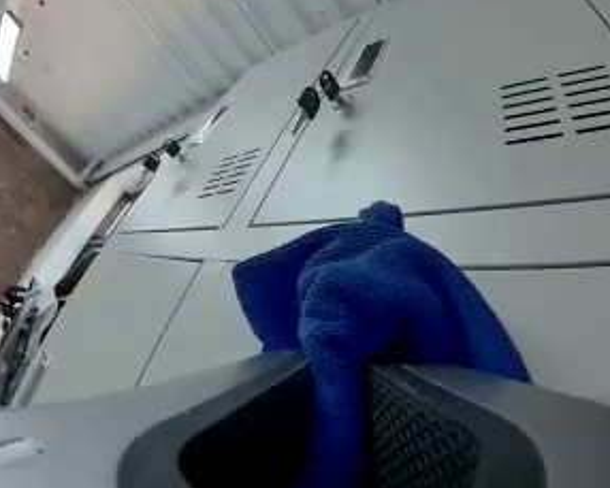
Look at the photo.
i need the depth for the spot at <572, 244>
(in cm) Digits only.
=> 9.8
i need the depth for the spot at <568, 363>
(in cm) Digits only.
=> 8.2
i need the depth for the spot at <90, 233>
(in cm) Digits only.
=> 312.3
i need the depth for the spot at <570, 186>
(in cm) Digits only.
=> 10.8
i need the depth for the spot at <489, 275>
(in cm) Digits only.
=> 11.4
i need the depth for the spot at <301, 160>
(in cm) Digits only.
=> 25.0
